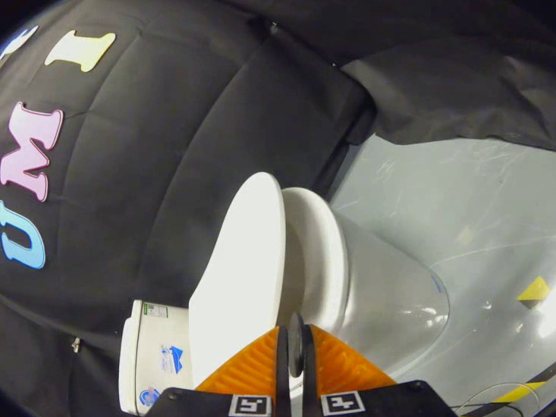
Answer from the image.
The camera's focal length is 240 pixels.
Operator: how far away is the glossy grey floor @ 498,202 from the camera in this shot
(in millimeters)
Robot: Depth: 391 millimeters.
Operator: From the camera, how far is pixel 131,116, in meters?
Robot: It's roughly 0.609 meters from the lens.
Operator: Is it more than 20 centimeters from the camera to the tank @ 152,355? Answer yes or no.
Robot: yes
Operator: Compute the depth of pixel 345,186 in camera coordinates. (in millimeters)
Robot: That's 899 millimeters.
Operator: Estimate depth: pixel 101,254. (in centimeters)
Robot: It's 75.5 centimeters away.
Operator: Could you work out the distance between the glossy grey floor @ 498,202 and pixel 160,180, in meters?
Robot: approx 0.978 meters
